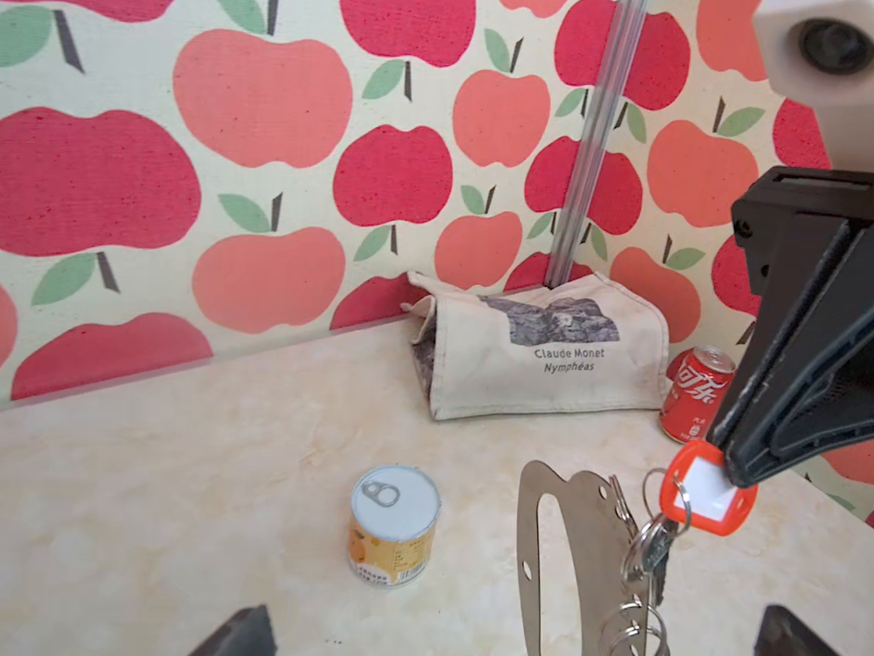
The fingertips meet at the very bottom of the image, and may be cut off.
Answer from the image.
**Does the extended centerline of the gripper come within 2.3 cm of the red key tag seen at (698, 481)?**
No.

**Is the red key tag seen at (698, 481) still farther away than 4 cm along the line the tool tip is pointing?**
Yes.

